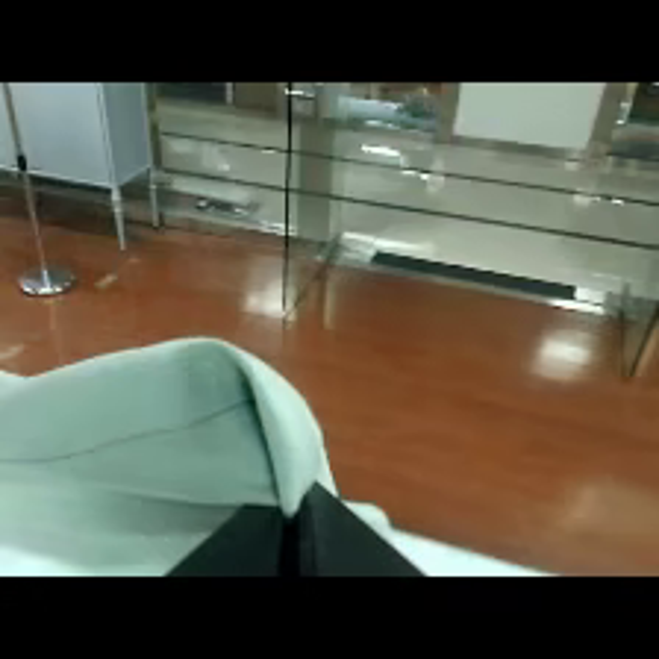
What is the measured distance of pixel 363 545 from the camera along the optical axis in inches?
5.72

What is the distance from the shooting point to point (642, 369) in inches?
79.86

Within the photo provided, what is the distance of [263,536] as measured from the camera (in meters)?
0.151
